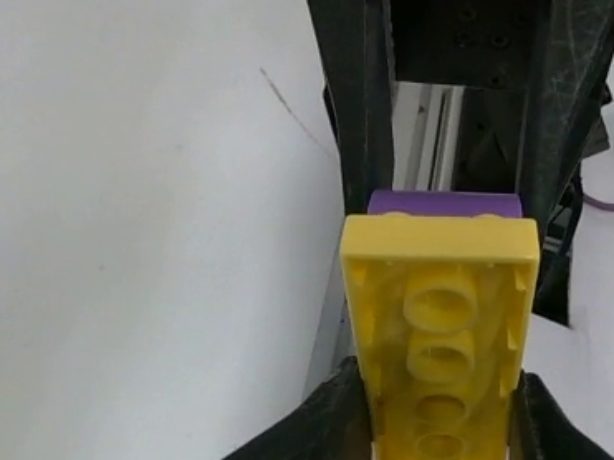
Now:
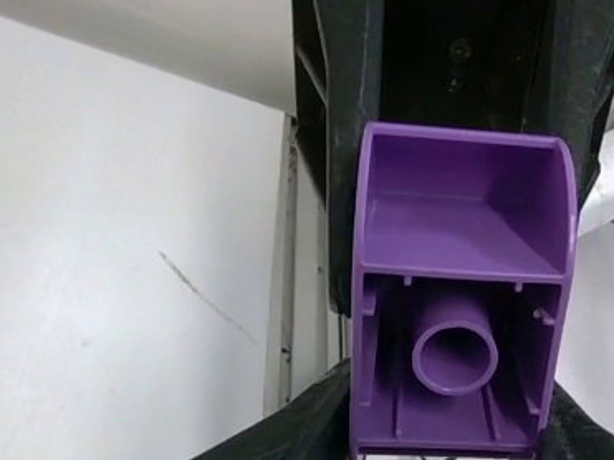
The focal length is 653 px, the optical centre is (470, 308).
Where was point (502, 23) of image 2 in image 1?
moved
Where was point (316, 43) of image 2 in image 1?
moved
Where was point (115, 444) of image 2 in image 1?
[195, 247]
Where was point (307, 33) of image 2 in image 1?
moved
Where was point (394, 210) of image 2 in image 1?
moved
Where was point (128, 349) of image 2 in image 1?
[217, 160]
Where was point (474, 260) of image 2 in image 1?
moved
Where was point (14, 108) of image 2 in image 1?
out of view
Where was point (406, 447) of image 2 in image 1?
on the gripper
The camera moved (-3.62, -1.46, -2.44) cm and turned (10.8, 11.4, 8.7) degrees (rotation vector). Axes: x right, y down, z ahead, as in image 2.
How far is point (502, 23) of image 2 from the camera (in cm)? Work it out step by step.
Same point in image 1: it moved, so can't triangulate
Estimated depth ≈ 16.1 cm
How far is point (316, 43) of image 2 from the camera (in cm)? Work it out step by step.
Same point in image 1: it moved, so can't triangulate
Estimated depth ≈ 15.3 cm
